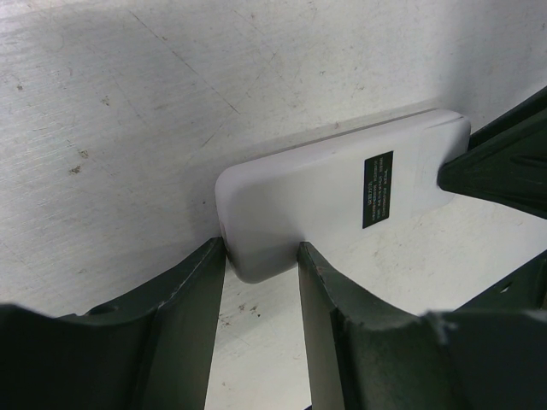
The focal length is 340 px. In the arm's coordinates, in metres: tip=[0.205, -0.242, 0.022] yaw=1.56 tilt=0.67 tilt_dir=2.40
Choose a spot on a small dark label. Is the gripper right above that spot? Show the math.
Small dark label: pixel (377, 196)
Where the gripper would land: (260, 247)
Gap right in the image ≈ 0.058 m
Gap up in the image ≈ 0.018 m
Image right, in the arm's axes = (cos(yaw), sin(yaw)) = (cos(1.56), sin(1.56)) = (0.011, 1.000)
Image up, in the arm's axes = (-sin(yaw), cos(yaw)) = (-1.000, 0.011)
Move = gap right × image right + gap up × image up = 0.058 × (0.011, 1.000) + 0.018 × (-1.000, 0.011) = (-0.017, 0.058) m
New position = tip + move = (0.205, -0.242) + (-0.017, 0.058) = (0.188, -0.184) m
Length of the move = √((-0.017)² + 0.058²) = 0.060 m
Lined up (within 0.02 m)? 0.060 ≥ 0.02, so no
